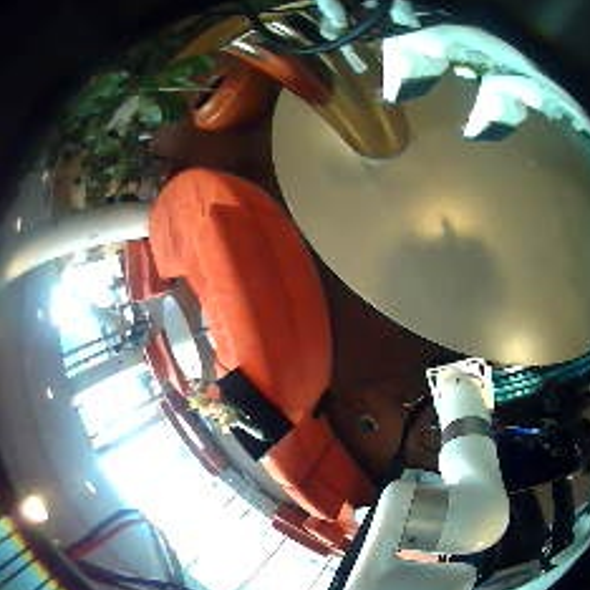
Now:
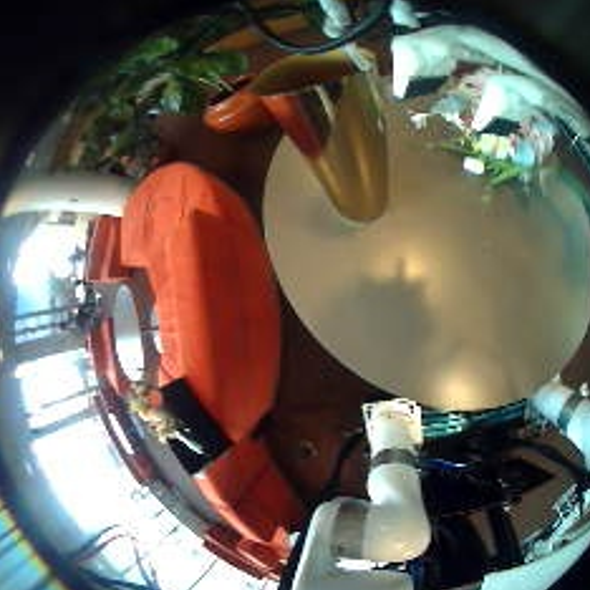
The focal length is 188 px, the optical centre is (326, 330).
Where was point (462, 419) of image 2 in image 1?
[535, 377]
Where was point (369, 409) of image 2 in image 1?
[434, 374]
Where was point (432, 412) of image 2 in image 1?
[503, 371]
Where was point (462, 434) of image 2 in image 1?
[535, 395]
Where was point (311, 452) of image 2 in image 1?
[373, 426]
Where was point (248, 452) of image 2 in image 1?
[309, 431]
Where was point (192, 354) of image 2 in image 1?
[243, 344]
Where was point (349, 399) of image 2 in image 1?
[408, 365]
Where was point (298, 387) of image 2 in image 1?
[353, 360]
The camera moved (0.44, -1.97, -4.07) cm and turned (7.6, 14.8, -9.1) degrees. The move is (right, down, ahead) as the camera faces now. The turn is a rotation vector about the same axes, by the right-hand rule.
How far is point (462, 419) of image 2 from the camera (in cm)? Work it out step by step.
In image 1: (535, 377)
Lens distortion: too large to triangulate
Estimated depth ~ 38.5 cm
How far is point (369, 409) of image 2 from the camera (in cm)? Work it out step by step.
In image 1: (434, 374)
Lens distortion: too large to triangulate
Estimated depth ~ 43.5 cm
